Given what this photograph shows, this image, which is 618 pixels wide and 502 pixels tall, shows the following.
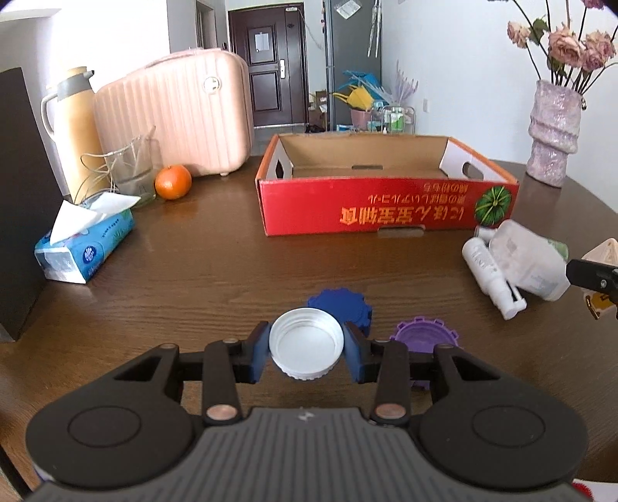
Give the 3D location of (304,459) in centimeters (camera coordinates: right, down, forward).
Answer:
(-0.1, 3.8, 4.5)

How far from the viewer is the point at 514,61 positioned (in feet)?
2.261

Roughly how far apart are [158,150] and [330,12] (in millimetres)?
2805

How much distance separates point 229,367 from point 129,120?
532mm

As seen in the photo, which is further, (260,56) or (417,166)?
(260,56)

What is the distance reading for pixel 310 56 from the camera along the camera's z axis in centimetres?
372.6

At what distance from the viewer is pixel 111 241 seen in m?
0.322

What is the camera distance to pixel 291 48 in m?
3.650

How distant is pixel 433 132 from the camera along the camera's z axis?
1.570 meters

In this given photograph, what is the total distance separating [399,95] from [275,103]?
9.066ft

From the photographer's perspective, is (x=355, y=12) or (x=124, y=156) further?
(x=355, y=12)

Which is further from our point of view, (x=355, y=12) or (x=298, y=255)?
(x=355, y=12)

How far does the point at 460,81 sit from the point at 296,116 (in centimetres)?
364.4

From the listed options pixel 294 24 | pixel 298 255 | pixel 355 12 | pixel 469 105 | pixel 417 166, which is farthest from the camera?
pixel 294 24

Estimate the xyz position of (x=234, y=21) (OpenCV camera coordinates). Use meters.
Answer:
(-1.148, -3.714, 3.291)

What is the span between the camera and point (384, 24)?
2059mm

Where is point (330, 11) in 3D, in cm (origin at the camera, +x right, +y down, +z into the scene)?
(23.2, -243.7, 207.6)

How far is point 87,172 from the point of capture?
1.525 ft

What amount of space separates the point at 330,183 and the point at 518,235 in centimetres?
19.6

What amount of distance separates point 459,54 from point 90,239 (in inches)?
65.66

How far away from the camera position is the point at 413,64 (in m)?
1.667

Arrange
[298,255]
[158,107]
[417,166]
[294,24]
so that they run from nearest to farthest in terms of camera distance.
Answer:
[298,255]
[158,107]
[417,166]
[294,24]

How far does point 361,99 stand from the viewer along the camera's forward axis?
2.299 metres
